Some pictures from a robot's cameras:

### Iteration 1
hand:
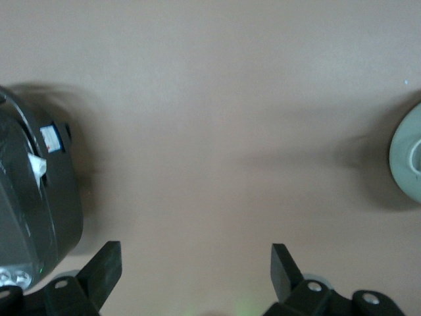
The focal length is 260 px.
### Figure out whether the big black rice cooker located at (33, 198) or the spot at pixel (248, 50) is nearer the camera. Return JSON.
{"answer": "big black rice cooker located at (33, 198)"}

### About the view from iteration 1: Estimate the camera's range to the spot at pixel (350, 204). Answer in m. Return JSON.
{"answer_m": 0.585}

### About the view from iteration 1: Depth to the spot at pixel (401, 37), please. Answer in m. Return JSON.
{"answer_m": 0.493}


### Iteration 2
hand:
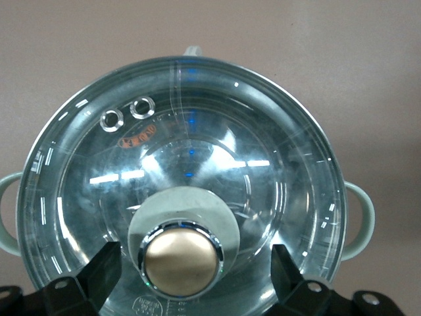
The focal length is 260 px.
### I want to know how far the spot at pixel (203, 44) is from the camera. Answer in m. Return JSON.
{"answer_m": 0.302}

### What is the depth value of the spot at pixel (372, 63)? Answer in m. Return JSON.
{"answer_m": 0.315}

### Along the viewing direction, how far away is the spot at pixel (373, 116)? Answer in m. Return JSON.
{"answer_m": 0.322}

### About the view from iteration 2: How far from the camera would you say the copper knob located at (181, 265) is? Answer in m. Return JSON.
{"answer_m": 0.130}


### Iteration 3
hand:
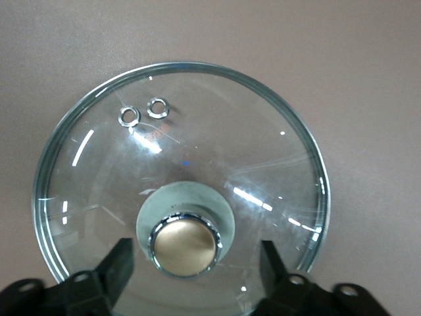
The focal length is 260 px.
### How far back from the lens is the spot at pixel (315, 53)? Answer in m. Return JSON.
{"answer_m": 0.203}

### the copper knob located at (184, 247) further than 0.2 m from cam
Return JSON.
{"answer": false}

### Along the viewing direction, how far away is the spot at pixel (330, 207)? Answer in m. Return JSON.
{"answer_m": 0.227}

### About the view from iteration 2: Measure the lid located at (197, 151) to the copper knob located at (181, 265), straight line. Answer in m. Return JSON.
{"answer_m": 0.070}

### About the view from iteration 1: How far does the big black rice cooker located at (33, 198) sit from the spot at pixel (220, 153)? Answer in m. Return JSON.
{"answer_m": 0.356}

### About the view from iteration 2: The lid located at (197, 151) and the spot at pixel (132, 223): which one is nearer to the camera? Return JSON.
{"answer": "spot at pixel (132, 223)"}

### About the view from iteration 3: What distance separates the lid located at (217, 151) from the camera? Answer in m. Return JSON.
{"answer_m": 0.210}

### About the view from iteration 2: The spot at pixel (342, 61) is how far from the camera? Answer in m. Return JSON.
{"answer_m": 0.313}

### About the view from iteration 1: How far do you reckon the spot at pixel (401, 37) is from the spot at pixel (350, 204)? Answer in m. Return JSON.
{"answer_m": 0.356}

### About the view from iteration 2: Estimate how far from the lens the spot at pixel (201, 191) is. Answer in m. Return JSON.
{"answer_m": 0.148}

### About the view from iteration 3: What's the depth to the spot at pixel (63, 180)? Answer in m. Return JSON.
{"answer_m": 0.204}

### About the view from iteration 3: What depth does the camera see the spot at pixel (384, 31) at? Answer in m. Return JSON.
{"answer_m": 0.205}

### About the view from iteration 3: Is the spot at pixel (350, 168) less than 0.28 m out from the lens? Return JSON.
{"answer": true}

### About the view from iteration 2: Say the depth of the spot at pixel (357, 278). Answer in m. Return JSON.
{"answer_m": 0.346}

